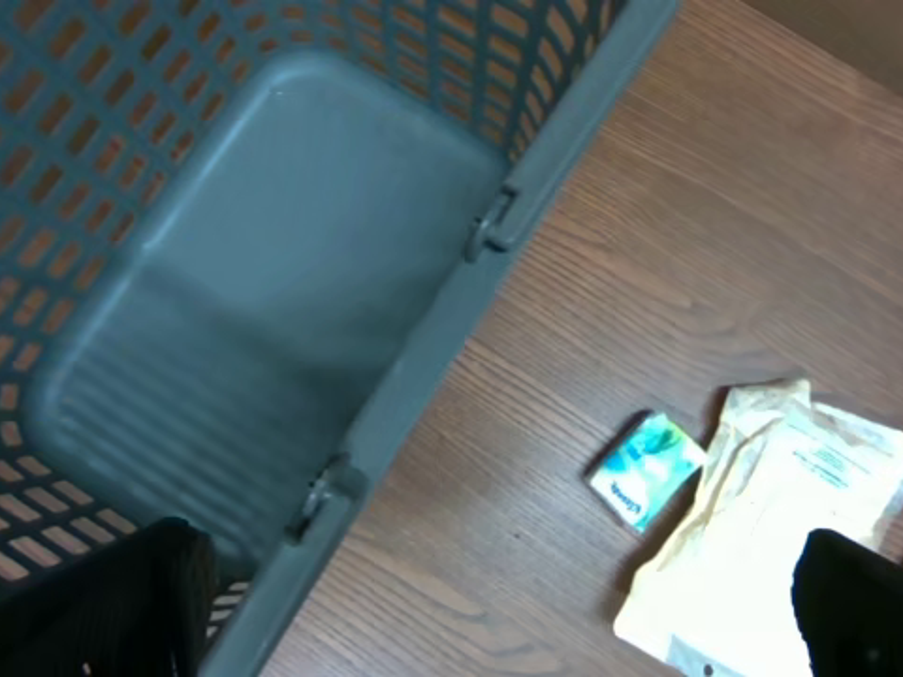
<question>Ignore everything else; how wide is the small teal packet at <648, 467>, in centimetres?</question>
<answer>~4.9 cm</answer>
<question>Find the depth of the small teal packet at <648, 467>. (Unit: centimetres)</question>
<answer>~42.9 cm</answer>
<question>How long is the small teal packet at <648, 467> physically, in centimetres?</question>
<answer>~7.4 cm</answer>
